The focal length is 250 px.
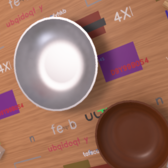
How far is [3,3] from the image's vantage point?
1.518 ft

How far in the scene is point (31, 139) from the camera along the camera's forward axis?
1.536 ft

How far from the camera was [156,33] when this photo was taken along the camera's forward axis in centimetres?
37.0

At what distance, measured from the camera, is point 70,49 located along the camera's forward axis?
0.42 meters

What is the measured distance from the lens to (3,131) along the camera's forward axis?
0.49 m

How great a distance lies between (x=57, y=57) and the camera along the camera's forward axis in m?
0.43

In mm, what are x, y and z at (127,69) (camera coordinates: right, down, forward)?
(69, -22, 391)

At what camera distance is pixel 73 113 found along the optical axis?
432 mm

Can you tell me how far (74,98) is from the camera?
408mm

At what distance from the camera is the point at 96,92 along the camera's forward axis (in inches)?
16.28
